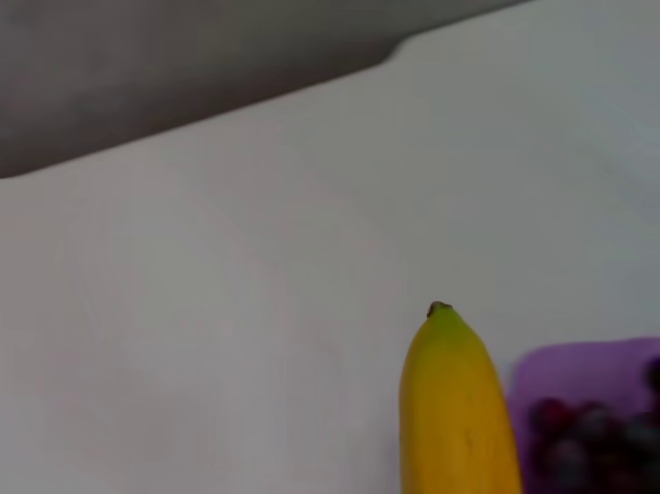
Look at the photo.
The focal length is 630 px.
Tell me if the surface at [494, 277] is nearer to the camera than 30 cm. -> No.
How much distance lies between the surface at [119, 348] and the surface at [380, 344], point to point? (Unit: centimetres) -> 15.2 cm.
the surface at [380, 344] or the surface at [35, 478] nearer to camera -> The surface at [35, 478].
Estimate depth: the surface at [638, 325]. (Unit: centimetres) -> 40.4 cm.
